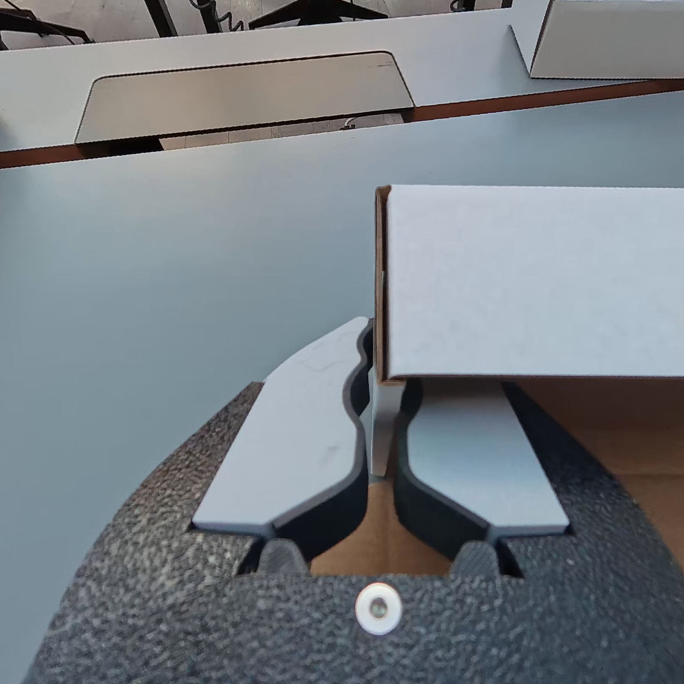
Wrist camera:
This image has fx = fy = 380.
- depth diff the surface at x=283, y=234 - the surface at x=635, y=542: 183mm
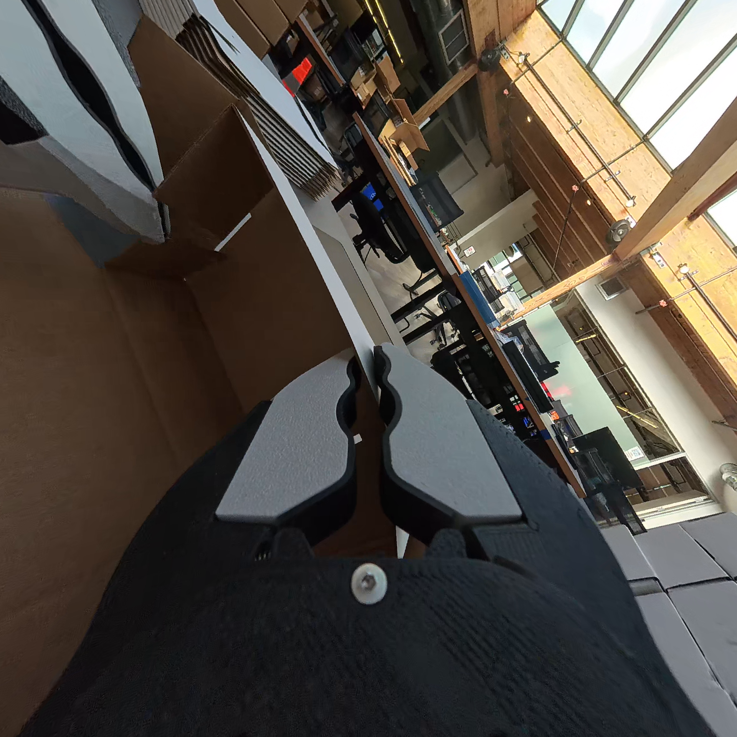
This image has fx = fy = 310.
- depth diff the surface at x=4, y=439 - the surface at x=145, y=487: -27mm
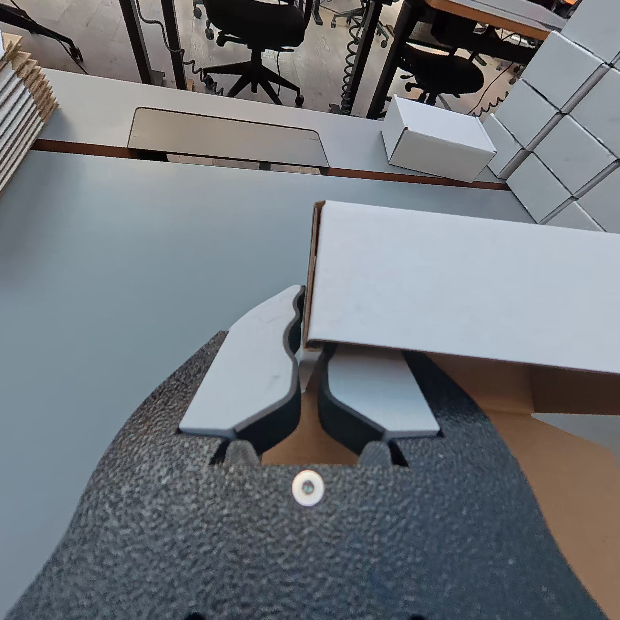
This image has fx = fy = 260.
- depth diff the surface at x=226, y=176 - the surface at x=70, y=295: 110mm
